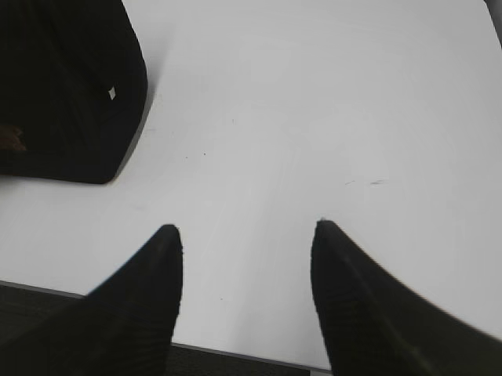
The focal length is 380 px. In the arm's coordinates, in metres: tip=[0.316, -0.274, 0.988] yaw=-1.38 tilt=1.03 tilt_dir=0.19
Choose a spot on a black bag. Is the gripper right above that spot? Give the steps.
Black bag: pixel (67, 87)
Spot straight below the gripper: (245, 363)
Gap right in the image: about -0.136 m
Gap up in the image: about 0.179 m
Image right, in the arm's axes = (cos(yaw), sin(yaw)) = (cos(-1.38), sin(-1.38)) = (0.190, -0.982)
Image up, in the arm's axes = (-sin(yaw), cos(yaw)) = (0.982, 0.190)
Move = gap right * image right + gap up * image up = -0.136 * (0.190, -0.982) + 0.179 * (0.982, 0.190) = (0.150, 0.168) m
Goal = tip + move = (0.316, -0.274) + (0.150, 0.168) = (0.466, -0.106) m
Length of the move = sqrt(0.150^2 + 0.168^2) = 0.225 m
Lined up (within 0.02 m)? 0.225 >= 0.02, so no
